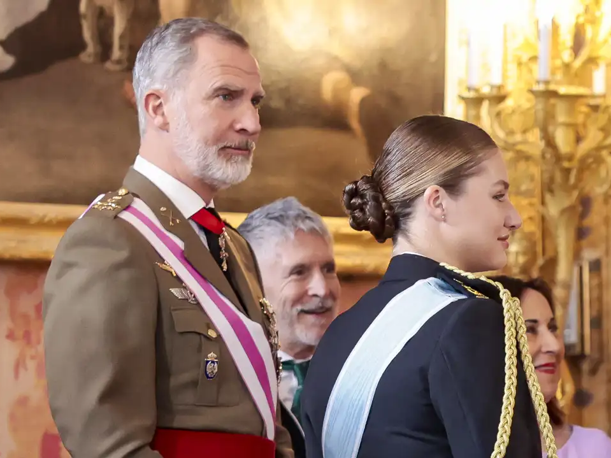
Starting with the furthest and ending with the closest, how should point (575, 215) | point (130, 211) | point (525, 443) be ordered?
point (575, 215) → point (130, 211) → point (525, 443)

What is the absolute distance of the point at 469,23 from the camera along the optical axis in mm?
6500

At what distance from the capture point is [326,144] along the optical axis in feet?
21.1

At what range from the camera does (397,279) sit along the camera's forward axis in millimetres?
3124

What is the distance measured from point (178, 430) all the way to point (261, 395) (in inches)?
10.5

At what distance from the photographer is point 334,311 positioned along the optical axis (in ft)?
18.0

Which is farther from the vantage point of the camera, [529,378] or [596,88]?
[596,88]

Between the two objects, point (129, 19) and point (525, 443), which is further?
point (129, 19)

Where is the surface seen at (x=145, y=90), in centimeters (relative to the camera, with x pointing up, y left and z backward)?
(22, 26, -355)

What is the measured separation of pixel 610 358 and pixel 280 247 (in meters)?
2.11

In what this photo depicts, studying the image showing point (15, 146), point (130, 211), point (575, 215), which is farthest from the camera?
point (575, 215)

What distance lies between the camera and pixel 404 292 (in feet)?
10.1

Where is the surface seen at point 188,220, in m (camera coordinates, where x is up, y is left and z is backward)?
(0.01, 0.19, -3.54)

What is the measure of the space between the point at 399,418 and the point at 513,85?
4.04 m

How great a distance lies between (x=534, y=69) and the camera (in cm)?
662

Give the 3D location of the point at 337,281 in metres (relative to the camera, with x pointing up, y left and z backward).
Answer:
(-0.13, -0.08, -5.55)

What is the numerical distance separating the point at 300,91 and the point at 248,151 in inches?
113

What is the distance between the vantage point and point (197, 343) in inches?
129

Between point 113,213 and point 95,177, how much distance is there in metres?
2.45

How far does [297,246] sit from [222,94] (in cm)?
194

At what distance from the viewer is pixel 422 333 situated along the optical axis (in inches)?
114

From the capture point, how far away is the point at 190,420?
321 cm
